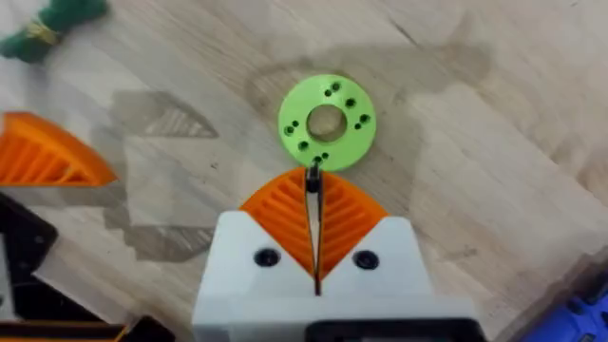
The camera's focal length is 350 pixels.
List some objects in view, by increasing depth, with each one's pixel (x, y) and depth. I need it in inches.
- light green plastic ring: [342, 92]; 11.9 in
- dark green bundle: [32, 43]; 12.1 in

